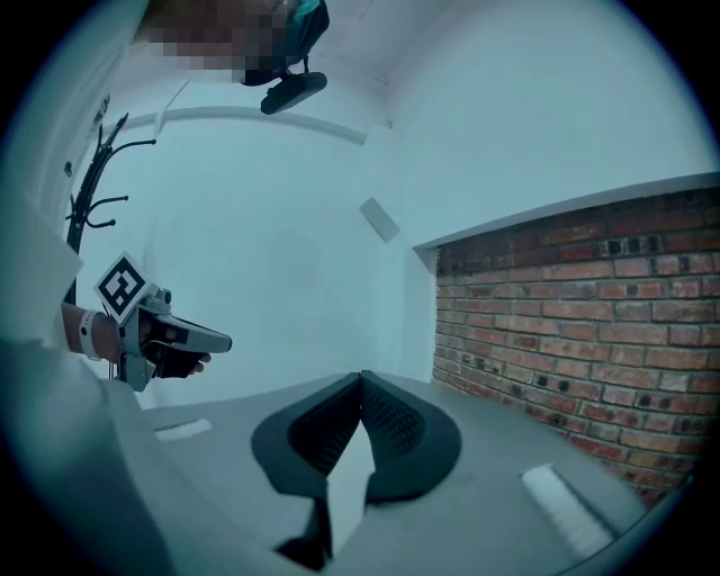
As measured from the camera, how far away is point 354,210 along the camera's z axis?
2.797 ft

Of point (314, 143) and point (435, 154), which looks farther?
point (314, 143)

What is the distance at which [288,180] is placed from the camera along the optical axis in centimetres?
72.1

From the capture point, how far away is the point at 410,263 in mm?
794

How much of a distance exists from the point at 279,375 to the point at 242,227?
669 millimetres

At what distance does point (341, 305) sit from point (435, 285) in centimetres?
49.4

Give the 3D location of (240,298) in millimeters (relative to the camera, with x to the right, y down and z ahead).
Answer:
(-499, 48, 622)

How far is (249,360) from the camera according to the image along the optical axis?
2.016 ft

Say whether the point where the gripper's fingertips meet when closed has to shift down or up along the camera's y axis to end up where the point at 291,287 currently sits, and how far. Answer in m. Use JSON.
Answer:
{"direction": "up", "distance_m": 0.052}

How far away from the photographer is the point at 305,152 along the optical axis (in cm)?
75.8

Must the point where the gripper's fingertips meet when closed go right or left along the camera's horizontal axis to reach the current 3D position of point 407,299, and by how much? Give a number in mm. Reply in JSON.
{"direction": "right", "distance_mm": 232}

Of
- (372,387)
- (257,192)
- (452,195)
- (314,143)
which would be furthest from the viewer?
(314,143)

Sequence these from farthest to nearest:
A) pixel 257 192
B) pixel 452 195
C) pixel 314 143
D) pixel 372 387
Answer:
pixel 314 143, pixel 257 192, pixel 452 195, pixel 372 387

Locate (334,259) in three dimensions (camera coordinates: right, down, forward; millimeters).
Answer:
(-120, -133, 796)

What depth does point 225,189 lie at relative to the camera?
59.9 cm

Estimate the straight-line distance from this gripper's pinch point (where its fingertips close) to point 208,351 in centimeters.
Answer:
21.2

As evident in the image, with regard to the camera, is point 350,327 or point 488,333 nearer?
point 488,333

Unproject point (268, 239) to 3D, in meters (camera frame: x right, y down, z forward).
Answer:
(-0.403, -0.212, 0.680)

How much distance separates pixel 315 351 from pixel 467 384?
69.7cm

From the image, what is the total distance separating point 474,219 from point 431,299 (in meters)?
0.447

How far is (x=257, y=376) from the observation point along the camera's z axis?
0.621 m

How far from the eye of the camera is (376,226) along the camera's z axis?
875 mm

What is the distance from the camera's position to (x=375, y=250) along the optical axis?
2.907 ft

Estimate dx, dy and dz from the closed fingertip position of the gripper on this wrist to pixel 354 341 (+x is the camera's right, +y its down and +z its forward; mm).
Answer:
(-18, 213, 703)

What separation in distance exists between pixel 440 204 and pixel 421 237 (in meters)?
0.170

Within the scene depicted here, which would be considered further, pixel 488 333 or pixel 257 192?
pixel 257 192

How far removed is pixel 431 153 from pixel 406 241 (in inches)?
17.18
